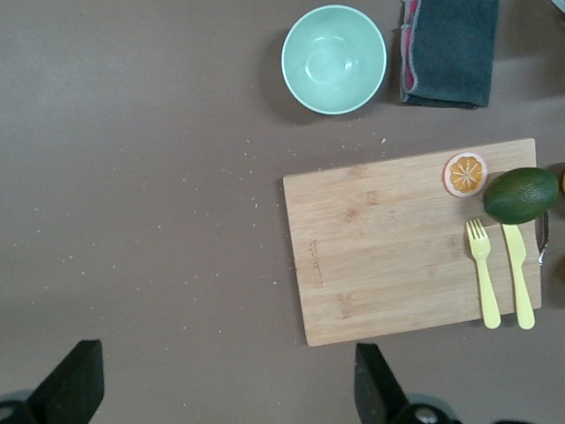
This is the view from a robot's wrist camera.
depth at the spot at pixel column 536, row 331: 0.631 m
depth at the spot at pixel column 457, row 386: 0.640 m
depth at the spot at pixel column 86, row 101: 0.521 m
depth at the spot at pixel column 115, row 289: 0.574 m
depth at the spot at pixel column 36, row 330: 0.578 m
depth at the spot at pixel column 472, row 1: 0.515 m
range to the spot at pixel column 303, row 246: 0.566 m
